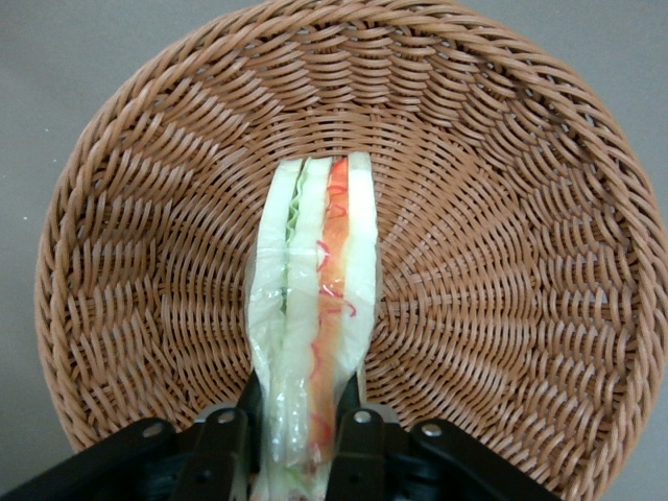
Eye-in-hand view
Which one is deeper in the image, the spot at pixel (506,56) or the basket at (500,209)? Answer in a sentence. Comparing the spot at pixel (506,56) and the basket at (500,209), the more distant object is the basket at (500,209).
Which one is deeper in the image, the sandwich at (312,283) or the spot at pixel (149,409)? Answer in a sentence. Comparing the sandwich at (312,283) and the spot at pixel (149,409), the more distant object is the spot at pixel (149,409).
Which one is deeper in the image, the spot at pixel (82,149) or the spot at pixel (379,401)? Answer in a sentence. Comparing the spot at pixel (82,149) and the spot at pixel (379,401), the more distant object is the spot at pixel (379,401).
